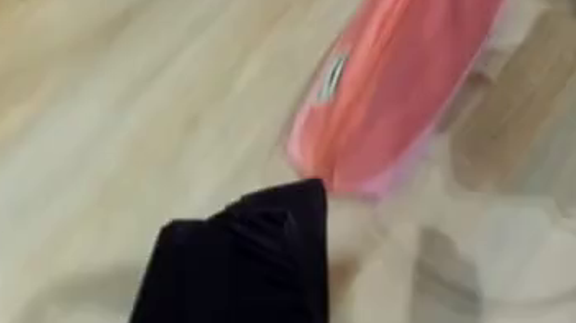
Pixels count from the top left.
[INFO] the surface at [156, 128] z distance from camera: 15 in
[INFO] depth of the surface at [360, 272]: 15 in
[INFO] estimated depth of the surface at [182, 141]: 15 in
[INFO] the surface at [473, 299] range from camera: 15 in
[INFO] range to the surface at [476, 40]: 15 in
[INFO] the surface at [473, 299] → the surface at [51, 38] length: 13 in
[INFO] range the surface at [0, 304] to the surface at [476, 40]: 13 in
[INFO] the surface at [51, 38] range from camera: 16 in
